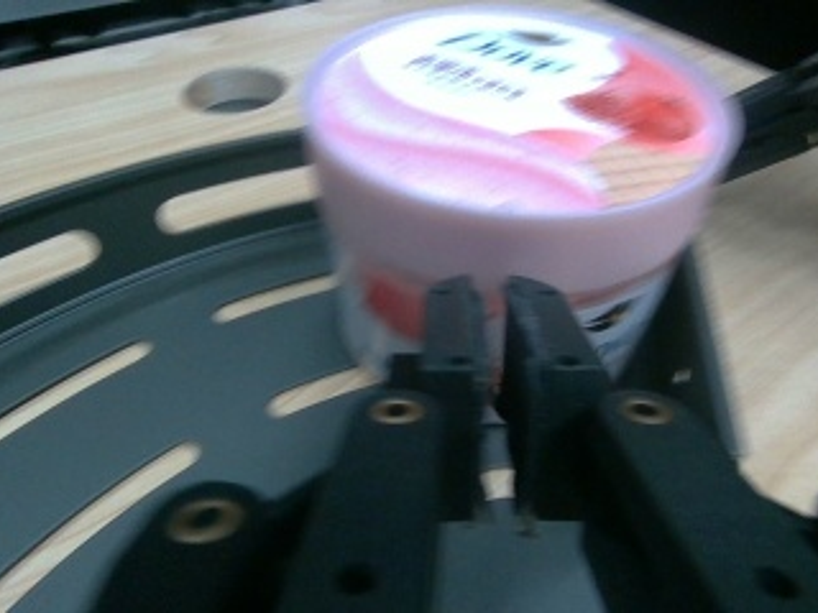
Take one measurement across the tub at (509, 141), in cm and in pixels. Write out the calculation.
Real span ≈ 8.0 cm
Opposite edges: (318, 185), (712, 193)
Span in pixels = √((712 − 318)² + (193 − 185)²) = 394 px
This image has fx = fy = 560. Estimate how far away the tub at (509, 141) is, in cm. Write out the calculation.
Depth = focal length × real span / span in pixels = 560 × 8.0 / 394 = 11.4 cm
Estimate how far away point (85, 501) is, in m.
0.131
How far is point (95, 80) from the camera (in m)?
0.279
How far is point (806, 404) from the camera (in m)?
0.157
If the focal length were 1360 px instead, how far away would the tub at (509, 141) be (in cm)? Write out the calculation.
Depth = focal length × real span / span in pixels = 1360 × 8.0 / 394 = 27.6 cm
